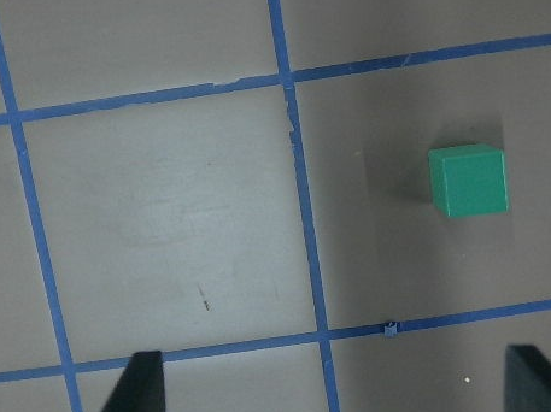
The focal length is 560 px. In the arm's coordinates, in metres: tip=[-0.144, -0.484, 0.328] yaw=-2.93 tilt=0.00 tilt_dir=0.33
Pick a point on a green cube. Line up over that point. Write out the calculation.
Green cube: at (468, 181)
Going straight down, the gripper lands at: (304, 182)
Offset right in the picture ~ 0.128 m
Offset up in the picture ~ 0.007 m
Picture right, in the arm's axes = (cos(yaw), sin(yaw)) = (cos(-2.93), sin(-2.93)) = (-0.978, -0.210)
Picture up, in the arm's axes = (-sin(yaw), cos(yaw)) = (0.210, -0.978)
Move = offset right * picture right + offset up * picture up = 0.128 * (-0.978, -0.210) + 0.007 * (0.210, -0.978) = (-0.124, -0.034) m
New position = tip + move = (-0.144, -0.484) + (-0.124, -0.034) = (-0.268, -0.518) m
Length of the move = sqrt((-0.124)**2 + (-0.034)**2) = 0.129 m
Lined up already (within 0.02 m)? 0.129 >= 0.02, so no
